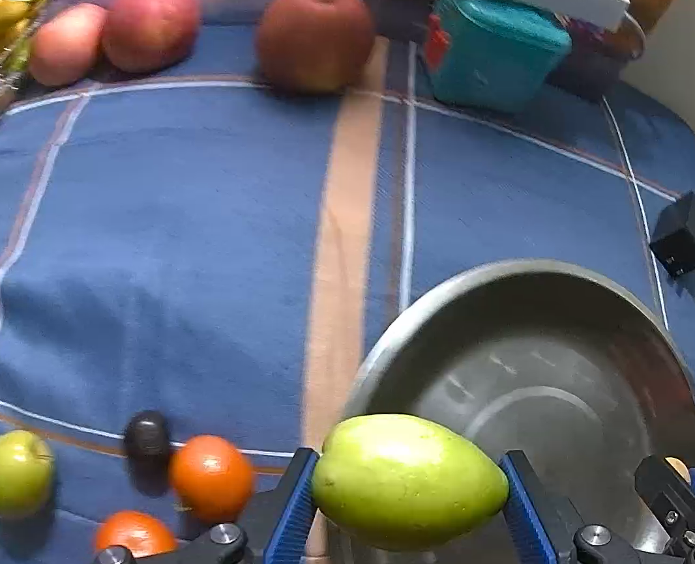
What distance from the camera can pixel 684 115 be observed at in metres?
0.354

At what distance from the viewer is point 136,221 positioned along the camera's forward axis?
0.654 feet

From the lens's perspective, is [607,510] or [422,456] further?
[607,510]

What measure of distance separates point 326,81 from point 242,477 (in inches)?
8.81

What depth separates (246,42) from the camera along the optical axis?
268 mm

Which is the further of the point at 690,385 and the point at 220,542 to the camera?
the point at 690,385

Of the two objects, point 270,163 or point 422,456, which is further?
point 270,163

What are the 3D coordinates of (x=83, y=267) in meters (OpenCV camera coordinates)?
(-0.146, -0.014, 0.186)

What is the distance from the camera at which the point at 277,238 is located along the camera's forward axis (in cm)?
20.3

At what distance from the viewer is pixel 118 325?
0.585 ft

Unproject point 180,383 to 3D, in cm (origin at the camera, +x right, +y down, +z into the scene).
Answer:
(-8.0, 4.5, 17.3)

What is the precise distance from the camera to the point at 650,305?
22.9 centimetres

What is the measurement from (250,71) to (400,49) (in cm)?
12.0

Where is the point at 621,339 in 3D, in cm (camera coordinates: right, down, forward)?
(16.2, 2.9, 19.6)

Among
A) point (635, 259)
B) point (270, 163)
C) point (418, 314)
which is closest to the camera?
point (418, 314)

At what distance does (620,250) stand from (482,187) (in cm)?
11.7

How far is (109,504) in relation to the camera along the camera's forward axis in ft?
0.487

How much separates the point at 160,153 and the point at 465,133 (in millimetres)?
196

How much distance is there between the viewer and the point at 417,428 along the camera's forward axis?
93 mm

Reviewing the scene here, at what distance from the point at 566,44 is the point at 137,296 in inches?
11.59

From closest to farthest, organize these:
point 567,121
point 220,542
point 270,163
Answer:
point 220,542 < point 270,163 < point 567,121

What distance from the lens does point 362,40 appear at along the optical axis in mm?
220

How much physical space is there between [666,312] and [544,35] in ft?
0.714
